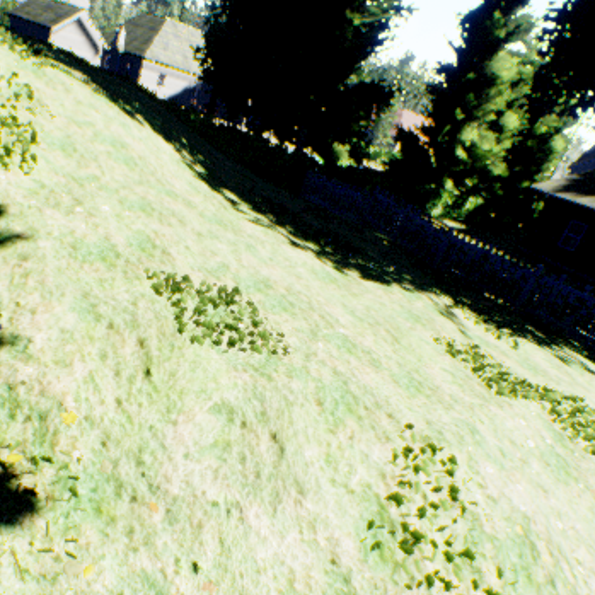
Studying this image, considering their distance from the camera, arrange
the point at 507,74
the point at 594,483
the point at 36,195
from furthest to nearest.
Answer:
the point at 507,74, the point at 594,483, the point at 36,195

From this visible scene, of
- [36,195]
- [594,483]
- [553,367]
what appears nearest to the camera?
[36,195]

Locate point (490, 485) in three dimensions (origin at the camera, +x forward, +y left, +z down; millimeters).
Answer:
(5316, -1813, 1821)

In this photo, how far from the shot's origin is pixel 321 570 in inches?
153

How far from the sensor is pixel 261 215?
10435 millimetres

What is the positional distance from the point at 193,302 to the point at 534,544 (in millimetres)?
3935

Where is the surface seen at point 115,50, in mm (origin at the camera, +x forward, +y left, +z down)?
(60783, 20157, -26467)

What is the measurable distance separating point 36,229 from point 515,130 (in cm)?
4382

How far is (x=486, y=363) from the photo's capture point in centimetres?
847

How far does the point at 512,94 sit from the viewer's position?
39.3 m

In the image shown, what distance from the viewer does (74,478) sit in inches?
135

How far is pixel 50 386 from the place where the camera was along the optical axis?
12.5 ft

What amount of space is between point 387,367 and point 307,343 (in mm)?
1187

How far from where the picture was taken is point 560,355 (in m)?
11.8

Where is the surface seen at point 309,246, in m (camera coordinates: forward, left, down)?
(10.11, -0.15, -0.86)

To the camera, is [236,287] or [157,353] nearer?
[157,353]

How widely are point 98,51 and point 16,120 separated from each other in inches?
2128

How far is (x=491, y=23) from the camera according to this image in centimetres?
3541

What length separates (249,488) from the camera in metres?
4.03

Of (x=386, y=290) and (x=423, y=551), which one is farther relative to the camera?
(x=386, y=290)

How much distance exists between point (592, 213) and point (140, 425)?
35.1 metres

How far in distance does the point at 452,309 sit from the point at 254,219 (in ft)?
13.4
